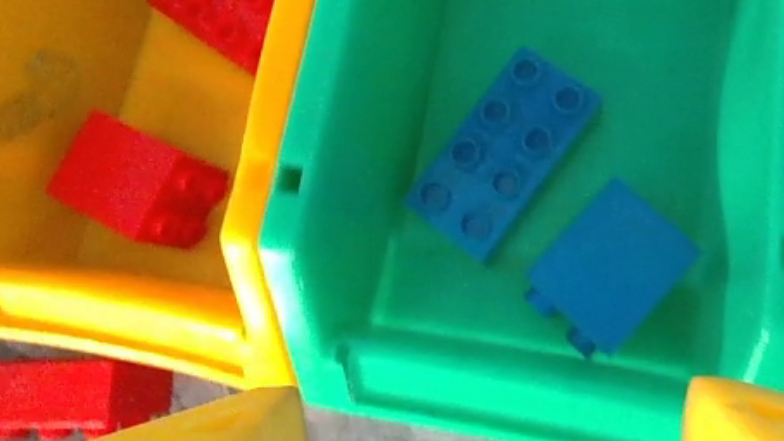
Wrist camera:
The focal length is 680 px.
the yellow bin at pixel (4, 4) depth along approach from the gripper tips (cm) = 14
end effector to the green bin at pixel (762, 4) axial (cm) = 10
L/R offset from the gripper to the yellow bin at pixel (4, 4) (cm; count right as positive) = -15
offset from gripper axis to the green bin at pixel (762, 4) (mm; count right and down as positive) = [69, -35]
